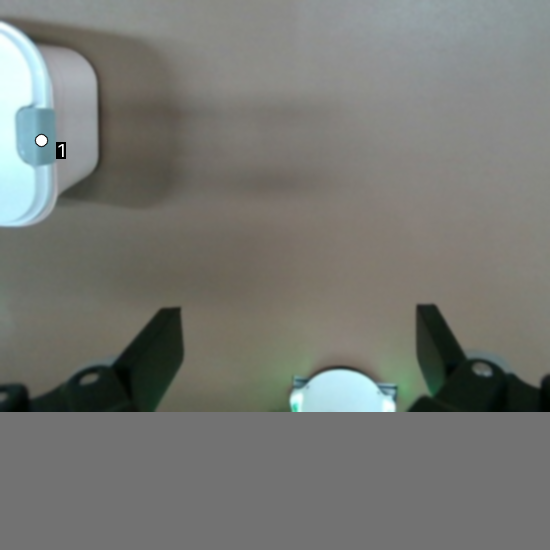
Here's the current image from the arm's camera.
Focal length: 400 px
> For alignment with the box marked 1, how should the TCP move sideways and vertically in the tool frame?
Left by 0.304 m, up by 0.058 m.
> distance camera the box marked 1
0.440 m.
